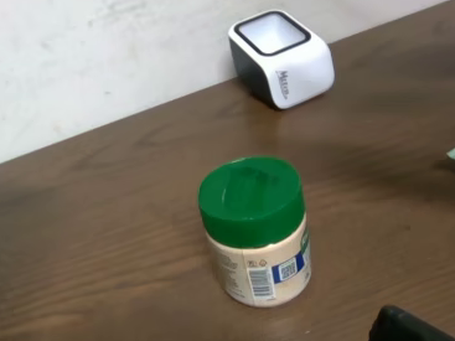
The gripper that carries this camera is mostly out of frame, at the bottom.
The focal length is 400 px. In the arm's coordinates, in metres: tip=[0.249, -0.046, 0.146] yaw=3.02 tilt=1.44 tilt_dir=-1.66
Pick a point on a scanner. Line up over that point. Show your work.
Scanner: at (280, 58)
Spot straight below the gripper: below the image
Offset right in the image ≈ 0.104 m
Offset up in the image ≈ 0.413 m
Image right, in the arm's axes = (cos(yaw), sin(yaw)) = (cos(3.02), sin(3.02)) = (-0.993, 0.121)
Image up, in the arm's axes = (-sin(yaw), cos(yaw)) = (-0.121, -0.993)
Move = offset right · image right + offset up · image up = 0.104 · (-0.993, 0.121) + 0.413 · (-0.121, -0.993) = (-0.153, -0.398) m
Target = tip + move = (0.249, -0.046) + (-0.153, -0.398) = (0.096, -0.444) m
Distance to move = √((-0.153)² + (-0.398)²) = 0.426 m
Already lined up (within 0.02 m)? 0.426 ≥ 0.02, so no
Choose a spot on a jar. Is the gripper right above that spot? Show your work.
Jar: at (258, 227)
Spot straight below the gripper: below the image
Offset right in the image ≈ 0.029 m
Offset up in the image ≈ 0.122 m
Image right, in the arm's axes = (cos(yaw), sin(yaw)) = (cos(3.02), sin(3.02)) = (-0.993, 0.121)
Image up, in the arm's axes = (-sin(yaw), cos(yaw)) = (-0.121, -0.993)
Move = offset right · image right + offset up · image up = 0.029 · (-0.993, 0.121) + 0.122 · (-0.121, -0.993) = (-0.044, -0.118) m
Target = tip + move = (0.249, -0.046) + (-0.044, -0.118) = (0.205, -0.164) m
Distance to move = √((-0.044)² + (-0.118)²) = 0.126 m
Lined up (within 0.02 m)? 0.126 ≥ 0.02, so no
